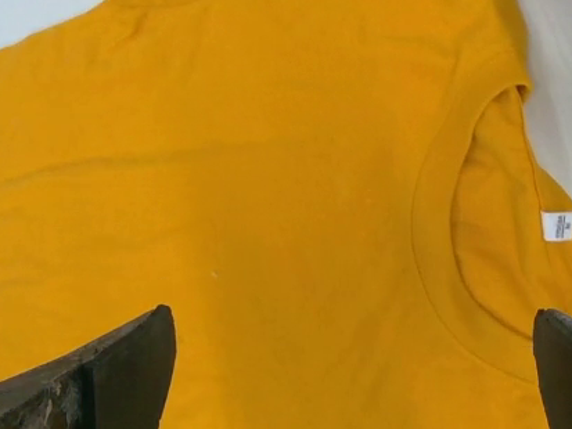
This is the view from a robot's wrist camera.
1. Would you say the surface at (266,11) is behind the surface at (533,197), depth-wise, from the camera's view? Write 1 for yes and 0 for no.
1
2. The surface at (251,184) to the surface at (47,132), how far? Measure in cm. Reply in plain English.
Just about 15.1 cm.
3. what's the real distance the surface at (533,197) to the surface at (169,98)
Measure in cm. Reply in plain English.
It's about 22.2 cm.
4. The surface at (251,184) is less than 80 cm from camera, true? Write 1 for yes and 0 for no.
1
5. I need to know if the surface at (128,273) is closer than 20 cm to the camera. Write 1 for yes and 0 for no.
0
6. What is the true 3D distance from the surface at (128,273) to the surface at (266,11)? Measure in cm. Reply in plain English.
Estimated: 17.5 cm.
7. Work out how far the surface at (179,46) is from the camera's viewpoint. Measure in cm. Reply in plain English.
I'd say 38.0 cm.
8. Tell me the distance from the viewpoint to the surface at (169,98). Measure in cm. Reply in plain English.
Looks like 37.8 cm.
